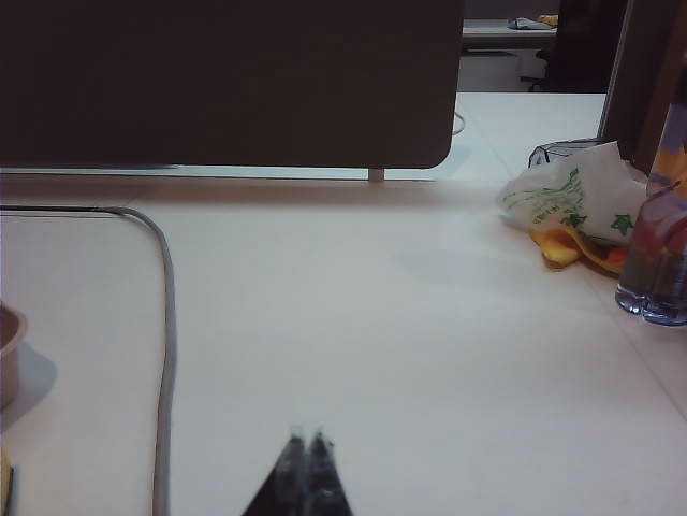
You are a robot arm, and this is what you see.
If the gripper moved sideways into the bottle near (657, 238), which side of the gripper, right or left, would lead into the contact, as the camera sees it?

right

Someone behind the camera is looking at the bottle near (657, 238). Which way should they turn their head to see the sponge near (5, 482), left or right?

left

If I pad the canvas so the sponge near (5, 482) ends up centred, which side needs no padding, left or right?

right

